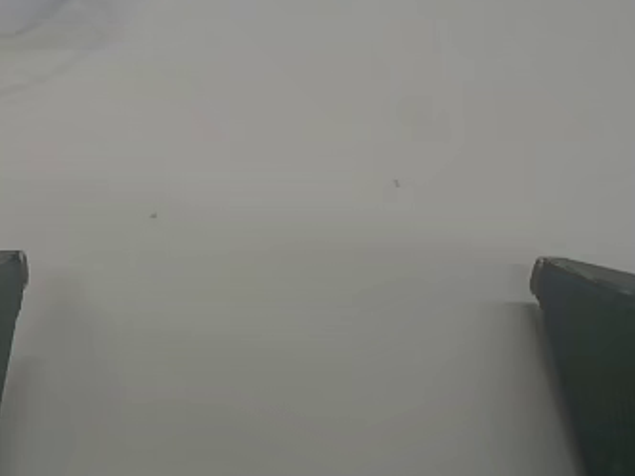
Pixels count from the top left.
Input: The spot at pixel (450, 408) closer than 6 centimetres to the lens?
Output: No
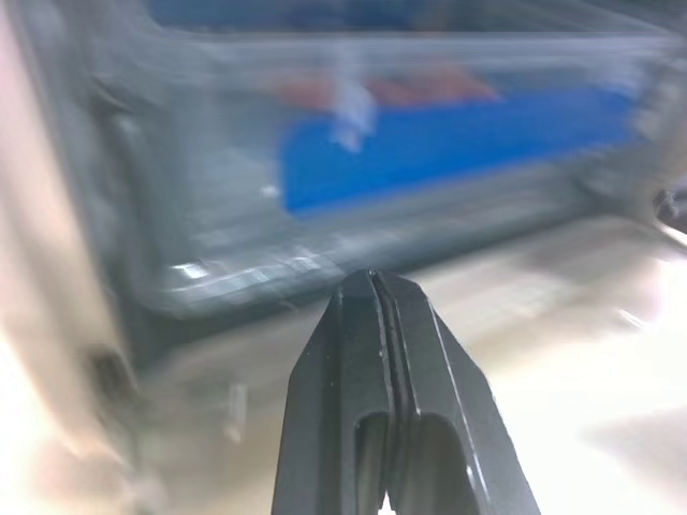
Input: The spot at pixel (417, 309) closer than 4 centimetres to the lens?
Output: No
